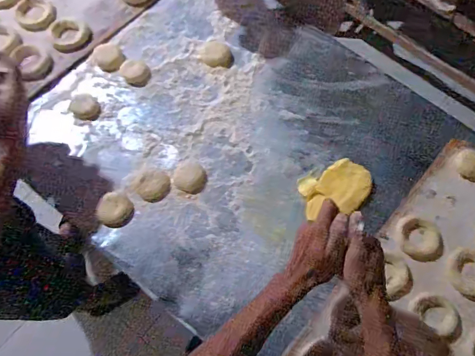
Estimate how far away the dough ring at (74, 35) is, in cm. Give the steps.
Endpoints: (51, 34), (92, 34)
True size ≈ 8.5 cm
Size in the image = 92 − 51 = 41 px
Focal length ≈ 360 px
Distance = focal length × true size / size in the image = 360 × 8.5 / 41 = 74.6 cm
